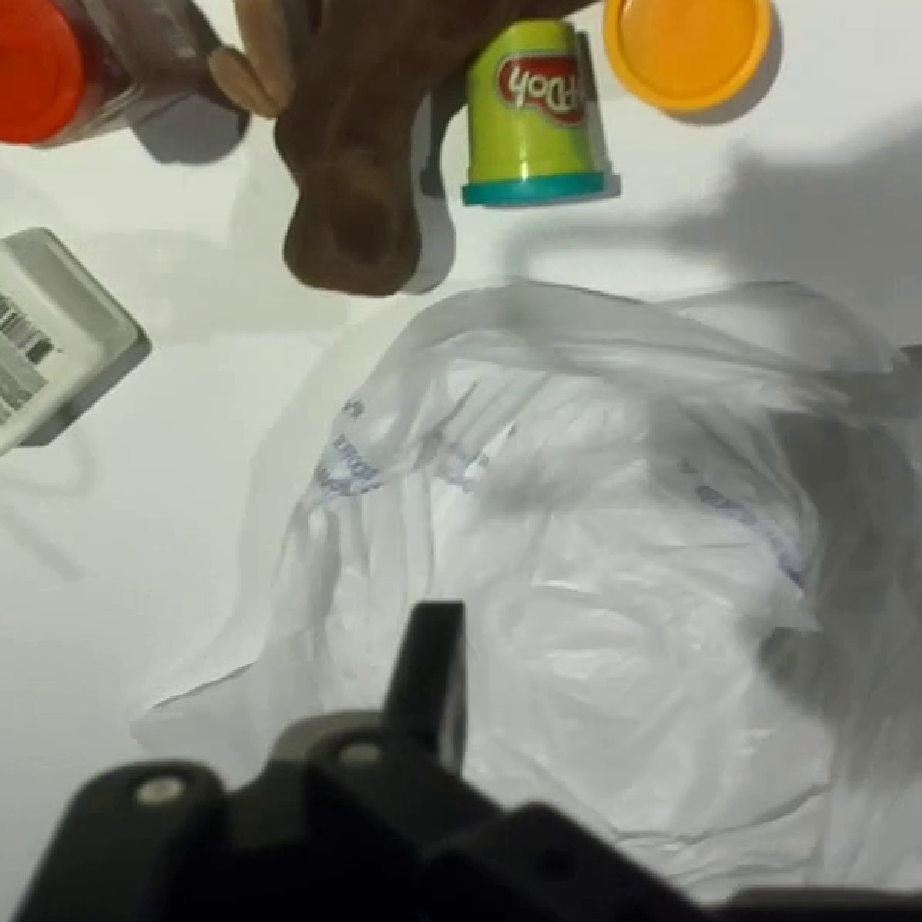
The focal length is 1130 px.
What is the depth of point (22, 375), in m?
0.417
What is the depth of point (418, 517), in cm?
45.6
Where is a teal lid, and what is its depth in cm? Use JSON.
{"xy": [534, 192], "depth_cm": 38.4}
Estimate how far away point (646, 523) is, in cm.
46.4
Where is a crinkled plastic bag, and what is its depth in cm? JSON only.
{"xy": [614, 665], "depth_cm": 48.9}
